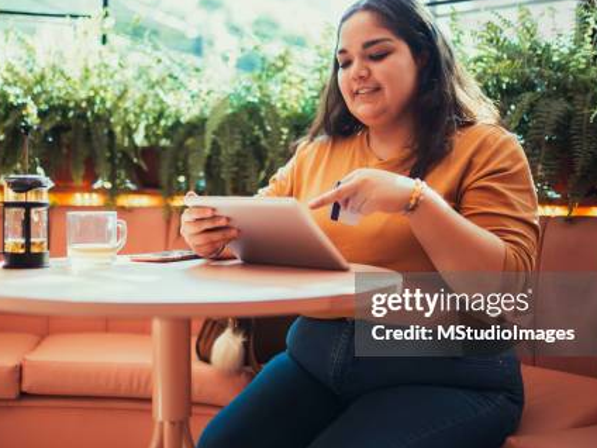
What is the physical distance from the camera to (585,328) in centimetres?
219

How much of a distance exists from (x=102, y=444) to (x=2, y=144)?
122 cm

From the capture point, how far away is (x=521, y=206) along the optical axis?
1.49 metres

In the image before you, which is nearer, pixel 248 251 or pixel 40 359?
pixel 248 251

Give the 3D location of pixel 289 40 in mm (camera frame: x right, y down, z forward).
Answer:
(-41, -810, 3061)

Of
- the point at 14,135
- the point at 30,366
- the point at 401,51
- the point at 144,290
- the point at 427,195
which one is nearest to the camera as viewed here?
the point at 144,290

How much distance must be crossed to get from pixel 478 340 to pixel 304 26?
6.27 ft

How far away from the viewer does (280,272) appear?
1.39 metres

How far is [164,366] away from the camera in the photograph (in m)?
1.34

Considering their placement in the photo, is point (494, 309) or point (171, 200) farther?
point (171, 200)

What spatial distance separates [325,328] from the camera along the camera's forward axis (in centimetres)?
153

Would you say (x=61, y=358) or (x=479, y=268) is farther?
(x=61, y=358)

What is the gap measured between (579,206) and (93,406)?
176cm

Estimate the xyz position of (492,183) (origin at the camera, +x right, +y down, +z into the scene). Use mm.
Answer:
(413, -86, 1497)

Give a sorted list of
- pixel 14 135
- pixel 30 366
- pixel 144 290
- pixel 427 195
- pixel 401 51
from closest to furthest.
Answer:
pixel 144 290, pixel 427 195, pixel 401 51, pixel 30 366, pixel 14 135

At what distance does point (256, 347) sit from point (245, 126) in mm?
959

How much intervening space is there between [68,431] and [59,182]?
1.05 m

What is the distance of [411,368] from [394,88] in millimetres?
670

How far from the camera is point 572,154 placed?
232 centimetres

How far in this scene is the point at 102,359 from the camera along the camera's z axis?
2258mm

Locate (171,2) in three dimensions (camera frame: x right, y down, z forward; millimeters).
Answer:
(-1398, -2433, 7573)

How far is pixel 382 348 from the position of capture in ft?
4.77

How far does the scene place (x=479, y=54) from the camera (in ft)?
8.60
